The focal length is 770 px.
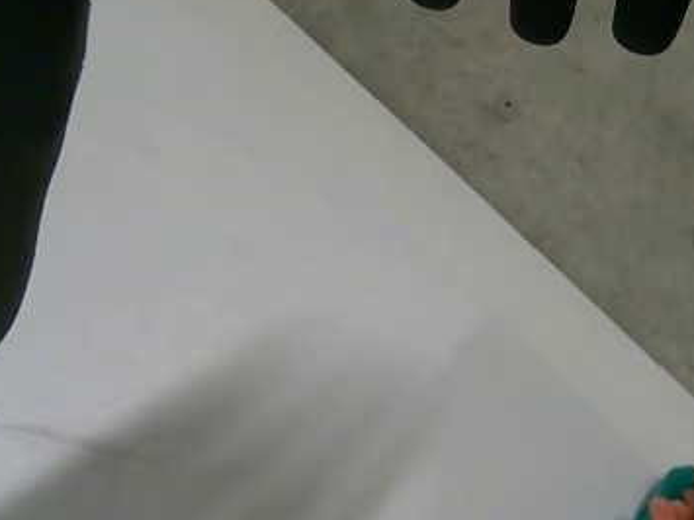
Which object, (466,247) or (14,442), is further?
(466,247)

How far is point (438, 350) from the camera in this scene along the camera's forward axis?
432 mm

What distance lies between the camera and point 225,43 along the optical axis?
563mm

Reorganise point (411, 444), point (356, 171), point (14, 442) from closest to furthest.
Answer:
point (14, 442)
point (411, 444)
point (356, 171)

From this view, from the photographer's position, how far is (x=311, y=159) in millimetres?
511

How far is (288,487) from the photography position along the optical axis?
29.7 cm

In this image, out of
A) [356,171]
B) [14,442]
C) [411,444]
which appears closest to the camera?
[14,442]

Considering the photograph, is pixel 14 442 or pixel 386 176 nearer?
pixel 14 442

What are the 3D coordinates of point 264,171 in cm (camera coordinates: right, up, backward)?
(-4.7, 5.1, -46.0)

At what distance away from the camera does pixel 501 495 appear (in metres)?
0.367

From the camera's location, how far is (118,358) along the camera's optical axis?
0.965 feet

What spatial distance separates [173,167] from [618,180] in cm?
41.3

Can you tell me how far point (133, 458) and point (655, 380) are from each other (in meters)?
0.480

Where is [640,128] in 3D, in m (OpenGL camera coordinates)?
(0.247, 0.111, -0.639)

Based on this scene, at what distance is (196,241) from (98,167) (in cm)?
5.5

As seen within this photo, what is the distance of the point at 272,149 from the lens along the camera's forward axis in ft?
1.595

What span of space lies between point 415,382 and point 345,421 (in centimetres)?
6.4

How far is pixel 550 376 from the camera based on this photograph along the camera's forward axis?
0.493m

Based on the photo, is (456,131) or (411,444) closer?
(411,444)

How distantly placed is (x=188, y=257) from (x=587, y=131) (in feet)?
1.389

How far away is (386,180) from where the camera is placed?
569 mm

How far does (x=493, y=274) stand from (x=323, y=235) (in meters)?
0.171

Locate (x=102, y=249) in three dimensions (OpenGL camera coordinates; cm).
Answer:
(-10.1, 0.4, -32.9)
